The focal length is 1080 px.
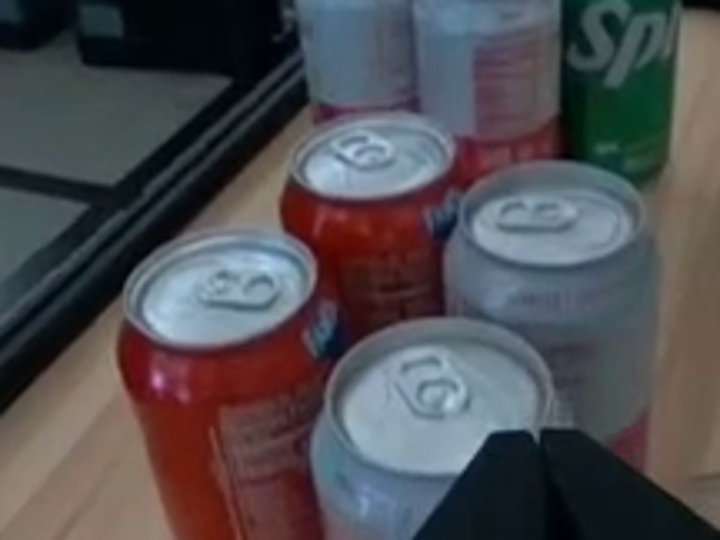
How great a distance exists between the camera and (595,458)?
96 millimetres

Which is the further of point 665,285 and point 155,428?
point 665,285

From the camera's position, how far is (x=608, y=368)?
312mm

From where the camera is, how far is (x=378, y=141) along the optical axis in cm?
36.1

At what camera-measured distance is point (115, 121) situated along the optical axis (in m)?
2.563

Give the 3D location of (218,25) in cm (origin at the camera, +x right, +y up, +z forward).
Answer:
(-34.6, 60.3, 270.5)

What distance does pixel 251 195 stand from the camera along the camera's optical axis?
0.577 metres

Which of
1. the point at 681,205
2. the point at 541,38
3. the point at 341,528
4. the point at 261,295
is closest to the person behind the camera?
the point at 341,528

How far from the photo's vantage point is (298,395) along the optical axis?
29.3cm

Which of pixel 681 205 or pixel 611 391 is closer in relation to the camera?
pixel 611 391

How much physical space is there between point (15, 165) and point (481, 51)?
2.132 m

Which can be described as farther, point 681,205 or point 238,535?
point 681,205

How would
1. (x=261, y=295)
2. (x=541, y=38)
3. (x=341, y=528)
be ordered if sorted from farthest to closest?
(x=541, y=38) > (x=261, y=295) > (x=341, y=528)

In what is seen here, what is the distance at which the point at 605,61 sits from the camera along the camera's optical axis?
49.5cm

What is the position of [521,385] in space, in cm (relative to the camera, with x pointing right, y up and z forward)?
(4.0, -2.8, 26.1)

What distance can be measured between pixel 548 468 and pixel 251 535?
23.7cm

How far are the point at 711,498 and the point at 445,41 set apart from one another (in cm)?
21.9

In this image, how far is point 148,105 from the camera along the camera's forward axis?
8.574ft

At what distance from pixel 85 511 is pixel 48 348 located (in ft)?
0.310

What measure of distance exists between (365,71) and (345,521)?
289 mm

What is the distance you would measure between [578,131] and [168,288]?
0.909ft

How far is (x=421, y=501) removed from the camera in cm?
24.3

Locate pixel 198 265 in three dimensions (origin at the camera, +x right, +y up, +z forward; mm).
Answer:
(-46, 1, 314)
